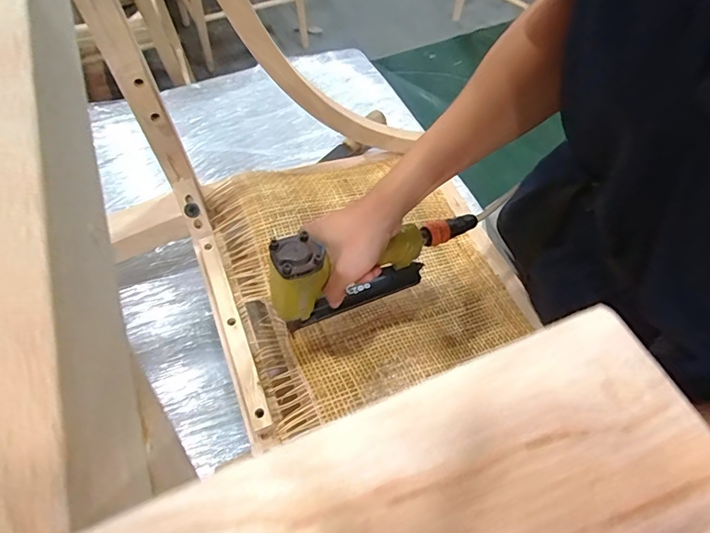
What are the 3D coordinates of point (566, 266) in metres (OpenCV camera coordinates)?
(0.216, 0.000, 0.451)

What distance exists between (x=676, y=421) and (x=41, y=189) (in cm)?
13.7

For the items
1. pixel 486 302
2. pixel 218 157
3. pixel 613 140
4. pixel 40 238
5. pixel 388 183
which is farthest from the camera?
pixel 218 157

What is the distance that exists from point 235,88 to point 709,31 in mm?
808

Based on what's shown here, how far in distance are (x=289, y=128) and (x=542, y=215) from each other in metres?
0.488

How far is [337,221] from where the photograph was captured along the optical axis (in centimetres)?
43.8

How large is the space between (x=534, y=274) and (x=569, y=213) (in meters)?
0.114

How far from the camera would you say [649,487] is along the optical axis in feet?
0.231

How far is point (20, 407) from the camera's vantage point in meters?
0.076

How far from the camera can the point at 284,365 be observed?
0.485m

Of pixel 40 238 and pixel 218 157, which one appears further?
pixel 218 157

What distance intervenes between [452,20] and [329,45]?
640 millimetres

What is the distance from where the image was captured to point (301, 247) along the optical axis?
41.7 cm

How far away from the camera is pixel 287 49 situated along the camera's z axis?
2195mm

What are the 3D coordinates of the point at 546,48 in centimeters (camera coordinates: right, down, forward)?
(15.7, -17.9, 36.5)

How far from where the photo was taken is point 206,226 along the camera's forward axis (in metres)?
0.573

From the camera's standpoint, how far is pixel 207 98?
837 millimetres

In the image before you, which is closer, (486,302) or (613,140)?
(613,140)

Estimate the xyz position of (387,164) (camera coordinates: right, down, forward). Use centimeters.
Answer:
(5.0, -15.8, 68.6)

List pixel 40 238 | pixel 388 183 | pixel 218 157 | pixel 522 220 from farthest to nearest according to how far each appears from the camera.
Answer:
pixel 218 157 > pixel 522 220 > pixel 388 183 > pixel 40 238

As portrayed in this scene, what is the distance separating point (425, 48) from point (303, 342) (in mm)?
2024

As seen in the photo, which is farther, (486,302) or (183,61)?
(183,61)

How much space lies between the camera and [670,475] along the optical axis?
0.071 meters
